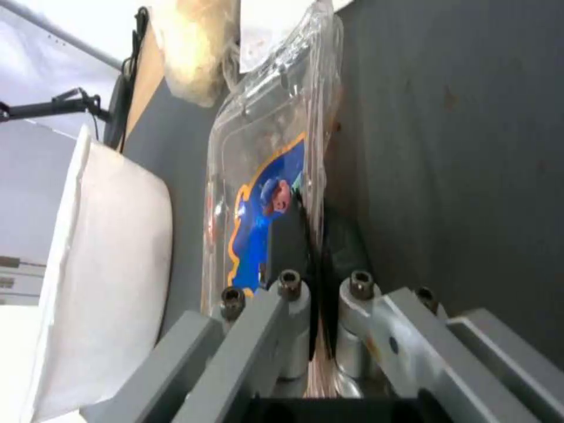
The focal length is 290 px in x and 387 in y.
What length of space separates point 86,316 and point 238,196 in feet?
0.513

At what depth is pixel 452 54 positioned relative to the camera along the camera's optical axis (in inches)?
4.29

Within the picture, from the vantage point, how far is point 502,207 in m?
0.089

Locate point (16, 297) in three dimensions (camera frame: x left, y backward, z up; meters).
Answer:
(0.728, -0.775, -0.178)

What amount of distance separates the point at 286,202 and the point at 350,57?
0.067m

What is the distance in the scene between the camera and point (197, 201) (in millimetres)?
255

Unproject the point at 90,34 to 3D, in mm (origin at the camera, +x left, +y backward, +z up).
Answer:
(530, -777, 362)

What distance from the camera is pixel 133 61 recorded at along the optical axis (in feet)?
2.250

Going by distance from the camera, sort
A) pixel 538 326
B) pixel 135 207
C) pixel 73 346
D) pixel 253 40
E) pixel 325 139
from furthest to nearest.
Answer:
pixel 135 207
pixel 73 346
pixel 253 40
pixel 325 139
pixel 538 326

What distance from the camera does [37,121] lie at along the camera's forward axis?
3.342 feet

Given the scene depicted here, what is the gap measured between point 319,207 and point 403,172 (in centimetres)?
3.6

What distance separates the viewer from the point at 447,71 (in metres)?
0.109

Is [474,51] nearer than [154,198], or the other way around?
[474,51]

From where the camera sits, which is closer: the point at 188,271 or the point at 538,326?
the point at 538,326

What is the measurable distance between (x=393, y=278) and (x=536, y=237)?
44mm

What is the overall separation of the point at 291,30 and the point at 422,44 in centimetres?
7.7

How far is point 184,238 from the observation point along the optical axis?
0.877 feet

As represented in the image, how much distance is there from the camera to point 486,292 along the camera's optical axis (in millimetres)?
89

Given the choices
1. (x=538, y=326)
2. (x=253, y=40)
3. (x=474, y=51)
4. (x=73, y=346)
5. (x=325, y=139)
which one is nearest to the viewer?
(x=538, y=326)

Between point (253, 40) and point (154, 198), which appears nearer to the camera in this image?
point (253, 40)

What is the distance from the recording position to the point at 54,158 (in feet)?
3.336

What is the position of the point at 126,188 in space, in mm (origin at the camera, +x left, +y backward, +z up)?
(150, -272, 16)

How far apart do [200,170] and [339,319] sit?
0.201 m
